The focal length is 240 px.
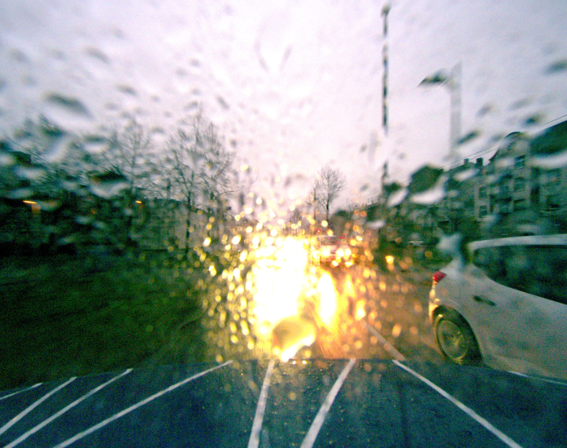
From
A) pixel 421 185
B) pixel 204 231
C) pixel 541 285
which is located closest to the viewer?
pixel 541 285

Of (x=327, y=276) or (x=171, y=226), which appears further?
(x=171, y=226)

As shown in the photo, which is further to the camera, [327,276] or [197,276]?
[327,276]

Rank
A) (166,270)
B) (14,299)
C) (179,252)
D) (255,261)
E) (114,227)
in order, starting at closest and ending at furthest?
(14,299), (166,270), (255,261), (179,252), (114,227)

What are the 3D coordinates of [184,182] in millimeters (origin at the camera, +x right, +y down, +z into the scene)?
(-6725, -2719, 15938)

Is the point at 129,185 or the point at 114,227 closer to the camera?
the point at 129,185

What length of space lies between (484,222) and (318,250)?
46.9 meters

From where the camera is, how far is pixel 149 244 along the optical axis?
2874 cm

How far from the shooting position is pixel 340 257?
12742 mm

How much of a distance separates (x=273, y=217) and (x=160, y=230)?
20522 mm

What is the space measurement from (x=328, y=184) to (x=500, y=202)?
35.0 metres

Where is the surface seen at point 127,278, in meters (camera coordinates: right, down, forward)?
(-6.36, 2.19, 9.25)

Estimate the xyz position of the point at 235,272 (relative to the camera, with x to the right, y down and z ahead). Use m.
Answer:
(-2.33, 2.35, 11.26)

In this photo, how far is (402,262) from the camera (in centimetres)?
1350

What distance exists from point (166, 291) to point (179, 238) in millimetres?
24892

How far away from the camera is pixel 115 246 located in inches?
776

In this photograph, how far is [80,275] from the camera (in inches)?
380

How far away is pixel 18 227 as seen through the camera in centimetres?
2831

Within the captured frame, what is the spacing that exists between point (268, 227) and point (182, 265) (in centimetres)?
528

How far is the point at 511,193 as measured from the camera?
39910 millimetres

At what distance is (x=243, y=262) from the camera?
14.5 metres

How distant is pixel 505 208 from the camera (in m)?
40.9

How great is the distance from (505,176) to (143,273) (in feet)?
170
